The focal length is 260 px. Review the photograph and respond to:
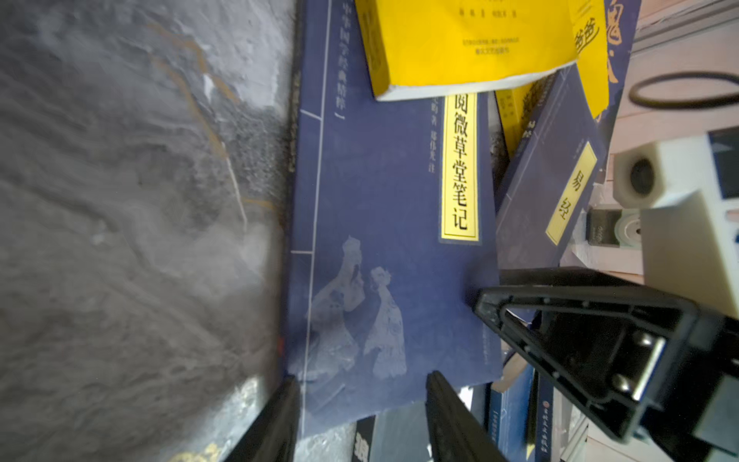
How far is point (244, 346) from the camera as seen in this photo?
98 mm

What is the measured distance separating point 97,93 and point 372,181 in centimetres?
9.0

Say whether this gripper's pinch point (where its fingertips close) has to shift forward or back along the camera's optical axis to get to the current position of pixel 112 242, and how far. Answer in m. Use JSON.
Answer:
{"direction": "back", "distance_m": 0.022}

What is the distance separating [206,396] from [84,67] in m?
0.10

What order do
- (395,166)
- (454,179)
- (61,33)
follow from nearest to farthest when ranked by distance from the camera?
1. (61,33)
2. (395,166)
3. (454,179)

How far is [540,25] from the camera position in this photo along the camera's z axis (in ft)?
0.52

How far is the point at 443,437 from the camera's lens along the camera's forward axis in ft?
0.25

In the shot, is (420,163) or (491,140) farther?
(491,140)

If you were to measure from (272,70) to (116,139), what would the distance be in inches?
2.14

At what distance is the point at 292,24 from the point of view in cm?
10.1

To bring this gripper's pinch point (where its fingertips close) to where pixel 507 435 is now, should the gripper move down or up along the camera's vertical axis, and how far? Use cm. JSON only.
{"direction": "down", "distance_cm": 9.4}

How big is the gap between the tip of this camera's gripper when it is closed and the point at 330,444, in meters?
0.06

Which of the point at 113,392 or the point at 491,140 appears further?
the point at 491,140

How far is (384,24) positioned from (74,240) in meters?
0.13

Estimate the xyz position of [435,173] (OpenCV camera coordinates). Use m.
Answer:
(0.039, -0.032, 0.140)

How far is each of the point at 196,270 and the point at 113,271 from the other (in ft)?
0.07

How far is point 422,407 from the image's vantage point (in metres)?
0.15

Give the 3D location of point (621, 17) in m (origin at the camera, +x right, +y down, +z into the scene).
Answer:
(0.284, -0.225, 0.284)

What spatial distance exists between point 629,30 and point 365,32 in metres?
0.39

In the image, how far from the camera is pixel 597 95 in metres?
0.25

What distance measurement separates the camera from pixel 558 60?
16.9 cm

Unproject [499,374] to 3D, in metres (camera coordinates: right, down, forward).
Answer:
(0.088, 0.083, 0.165)

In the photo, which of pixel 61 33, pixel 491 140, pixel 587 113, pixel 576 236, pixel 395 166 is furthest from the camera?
pixel 576 236

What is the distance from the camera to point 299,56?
0.10m

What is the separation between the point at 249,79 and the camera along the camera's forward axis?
0.09m

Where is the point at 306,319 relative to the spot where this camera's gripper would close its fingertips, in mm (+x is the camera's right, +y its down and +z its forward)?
(-22, -20, 6)

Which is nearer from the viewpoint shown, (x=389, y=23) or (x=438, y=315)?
(x=389, y=23)
